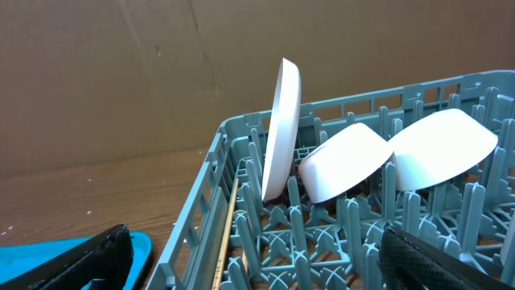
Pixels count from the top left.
Input: Camera-wise, the rack at <201, 210> or the plate at <281, 128>, which is closer?
Output: The plate
Input: Please, the length of the bowls at <346, 161>?
Output: 10.2 cm
Input: Quick check: how far is the bowls at <346, 161> from the chopstick at <227, 234>?
Output: 17.1 cm
Input: How far away from the viewer does the chopstick at <227, 234> sit?
Output: 33.1 cm
